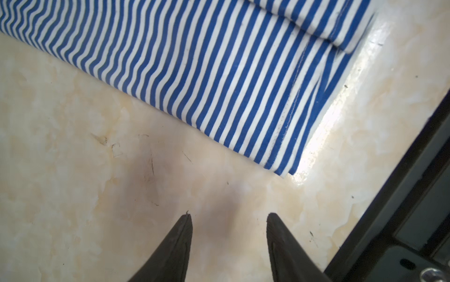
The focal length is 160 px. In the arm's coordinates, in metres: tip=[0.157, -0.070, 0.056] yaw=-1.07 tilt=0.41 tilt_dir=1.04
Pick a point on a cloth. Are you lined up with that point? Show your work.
Cloth: at (239, 66)
Going straight down, the gripper lands at: (238, 187)
Gap right in the image ≈ 0.001 m
Gap up in the image ≈ 0.100 m
Image right, in the arm's axes = (cos(yaw), sin(yaw)) = (cos(-1.07), sin(-1.07)) = (0.480, -0.877)
Image up, in the arm's axes = (-sin(yaw), cos(yaw)) = (0.877, 0.480)
Move = gap right × image right + gap up × image up = 0.001 × (0.480, -0.877) + 0.100 × (0.877, 0.480) = (0.088, 0.047) m
Goal = tip + move = (0.157, -0.070) + (0.088, 0.047) = (0.245, -0.023) m
Length of the move = √(0.088² + 0.047²) = 0.100 m
Lined up (within 0.02 m)? 0.100 ≥ 0.02, so no
